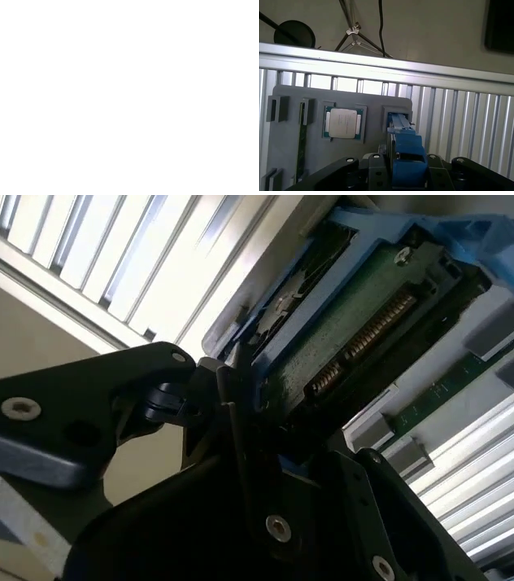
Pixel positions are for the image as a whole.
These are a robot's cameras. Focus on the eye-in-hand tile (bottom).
Input: What's the depth to point (392,439)? A rough figure will do. Don't use digits.
Output: Twenty-five centimetres.
Input: What's the depth to point (417,231)? A rough figure will do. Don't use digits.
Output: Ten centimetres.
Input: What's the depth to the disk located at (345,349)? A rough figure will do. Don't use digits.
Output: Ten centimetres.
Input: What's the depth to point (508,464)? A rough figure will do. Don't use digits.
Output: Twenty-seven centimetres.
Input: What's the depth to point (32,367)? A rough figure will do. Don't use digits.
Output: Twenty-eight centimetres.
Input: What's the depth to point (196,252)? A rough figure will do. Don't use digits.
Output: Twenty-two centimetres.
